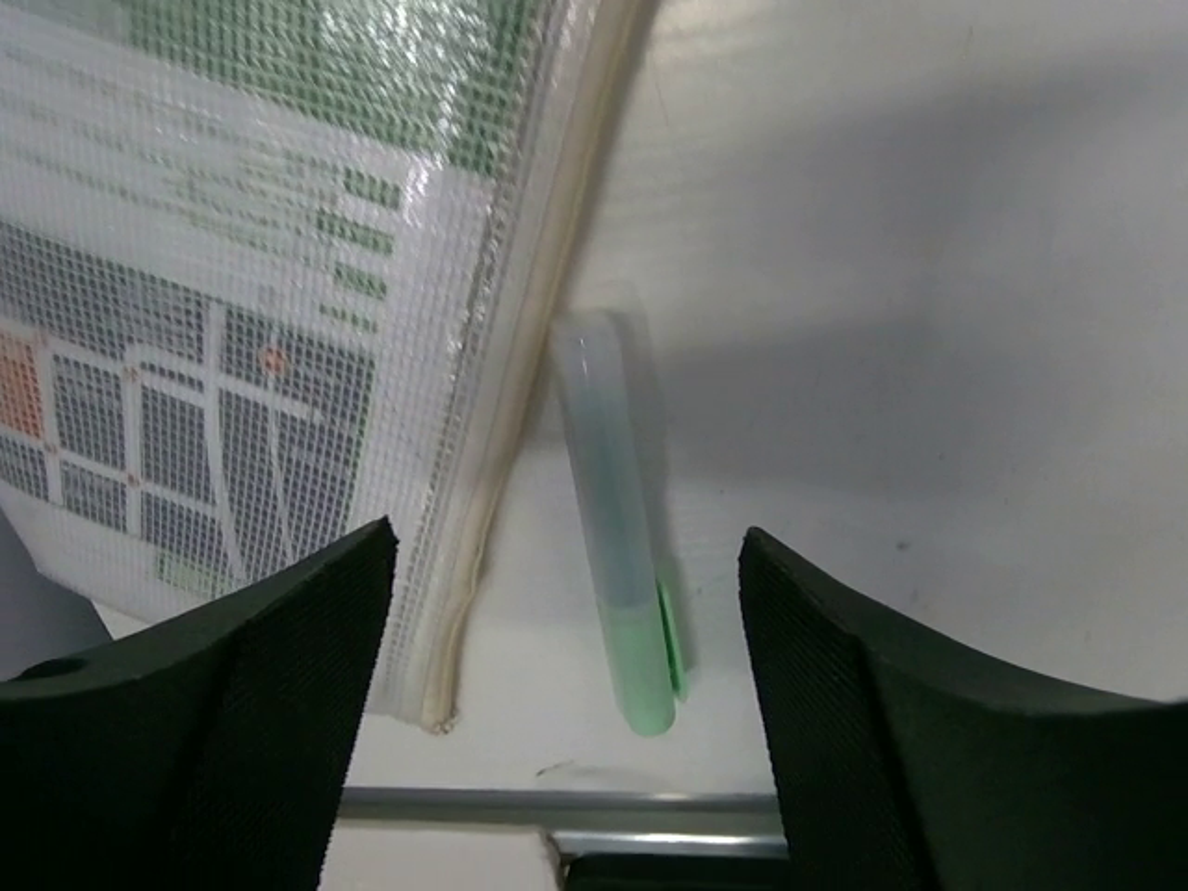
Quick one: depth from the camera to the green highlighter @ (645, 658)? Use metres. Looks like 0.193 metres.
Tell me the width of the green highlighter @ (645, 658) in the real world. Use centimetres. Maybe 1.6 centimetres.
